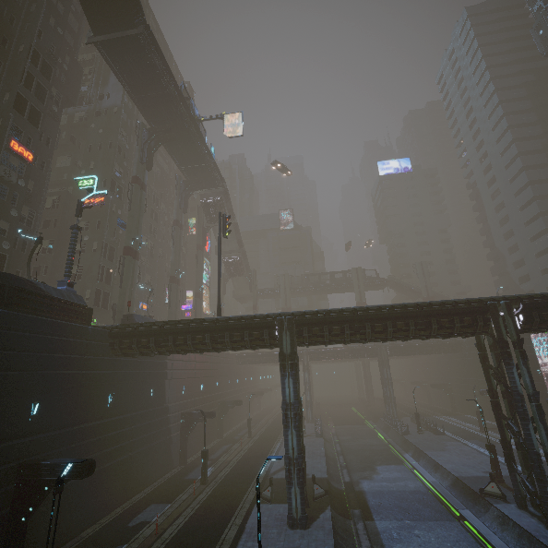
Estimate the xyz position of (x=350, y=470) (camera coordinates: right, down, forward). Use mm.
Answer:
(7534, 19440, 29060)

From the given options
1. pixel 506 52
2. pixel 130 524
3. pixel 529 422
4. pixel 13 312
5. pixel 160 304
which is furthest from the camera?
pixel 506 52

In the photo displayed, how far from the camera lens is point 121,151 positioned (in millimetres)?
41511

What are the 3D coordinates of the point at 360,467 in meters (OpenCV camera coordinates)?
(8.73, 19.60, 29.71)

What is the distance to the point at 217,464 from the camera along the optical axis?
29295 mm

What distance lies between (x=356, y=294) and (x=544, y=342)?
115 ft

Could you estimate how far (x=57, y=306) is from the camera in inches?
703

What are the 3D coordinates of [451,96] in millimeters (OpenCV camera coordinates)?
(43822, -43794, 73325)

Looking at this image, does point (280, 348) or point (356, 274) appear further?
point (356, 274)

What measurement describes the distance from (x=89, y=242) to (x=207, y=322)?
23.9 m

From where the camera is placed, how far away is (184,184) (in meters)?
46.7

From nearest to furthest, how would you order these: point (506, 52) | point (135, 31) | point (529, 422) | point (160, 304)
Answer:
point (529, 422), point (135, 31), point (160, 304), point (506, 52)

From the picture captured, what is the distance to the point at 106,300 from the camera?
35653 millimetres

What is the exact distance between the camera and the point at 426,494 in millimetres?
22615

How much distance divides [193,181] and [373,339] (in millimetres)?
38480

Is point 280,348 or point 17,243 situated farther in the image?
point 17,243

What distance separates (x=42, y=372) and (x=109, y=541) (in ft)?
33.2

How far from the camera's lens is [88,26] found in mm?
46474

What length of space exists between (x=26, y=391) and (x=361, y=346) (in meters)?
46.1

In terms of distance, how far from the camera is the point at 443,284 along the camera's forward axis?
7774cm

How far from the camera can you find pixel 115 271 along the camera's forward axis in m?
40.0

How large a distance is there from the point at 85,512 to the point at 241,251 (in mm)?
46058

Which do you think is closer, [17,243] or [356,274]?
[17,243]
